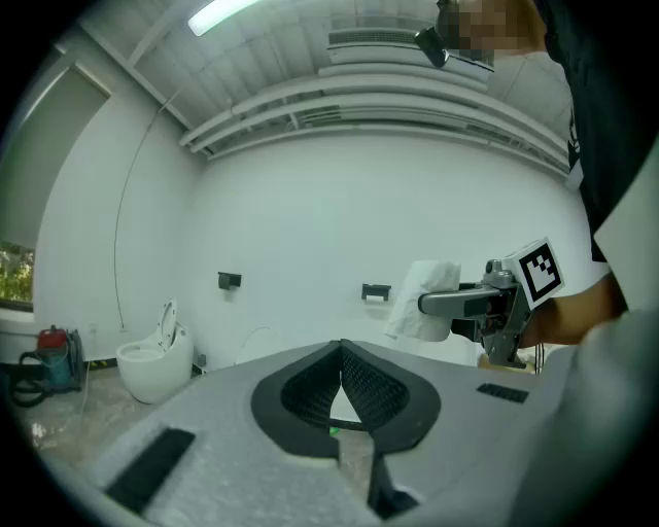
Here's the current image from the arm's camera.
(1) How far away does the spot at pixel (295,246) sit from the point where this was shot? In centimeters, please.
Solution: ~113.9 cm
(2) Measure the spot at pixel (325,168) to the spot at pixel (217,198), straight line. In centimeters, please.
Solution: ~123.3 cm
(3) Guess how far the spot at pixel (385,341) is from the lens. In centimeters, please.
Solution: ~91.1 cm
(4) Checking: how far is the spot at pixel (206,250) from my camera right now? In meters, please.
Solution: ~1.326 m
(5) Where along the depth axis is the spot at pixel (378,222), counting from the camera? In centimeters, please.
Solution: ~105.3 cm
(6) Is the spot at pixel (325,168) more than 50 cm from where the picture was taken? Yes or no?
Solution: yes
